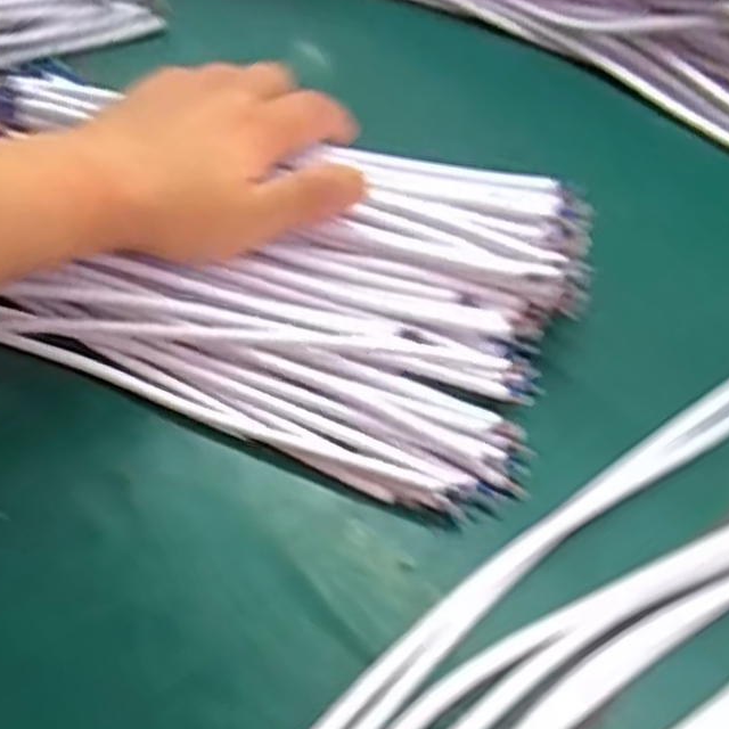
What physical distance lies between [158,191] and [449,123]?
10.00 inches

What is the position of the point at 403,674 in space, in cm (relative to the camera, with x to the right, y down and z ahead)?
(1.4, 11.4, 31.6)

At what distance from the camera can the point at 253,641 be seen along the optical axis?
0.33m

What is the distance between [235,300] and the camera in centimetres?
40.4

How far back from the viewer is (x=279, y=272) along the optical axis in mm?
415

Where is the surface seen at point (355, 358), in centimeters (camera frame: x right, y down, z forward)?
(-0.5, 0.0, 39.8)

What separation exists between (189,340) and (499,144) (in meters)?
0.27

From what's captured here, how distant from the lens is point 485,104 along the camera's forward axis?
0.59 metres

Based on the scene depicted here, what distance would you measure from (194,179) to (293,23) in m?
0.27

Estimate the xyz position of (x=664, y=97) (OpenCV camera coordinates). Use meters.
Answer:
(0.166, -0.144, 0.546)

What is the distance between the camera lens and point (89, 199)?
38.1cm

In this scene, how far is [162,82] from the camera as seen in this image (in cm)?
43.7

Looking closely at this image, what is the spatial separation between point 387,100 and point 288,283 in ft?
0.80

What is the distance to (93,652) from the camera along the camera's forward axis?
1.076 ft

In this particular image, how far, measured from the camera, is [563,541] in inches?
14.12

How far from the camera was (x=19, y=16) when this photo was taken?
0.59m

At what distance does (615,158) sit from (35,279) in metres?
0.33
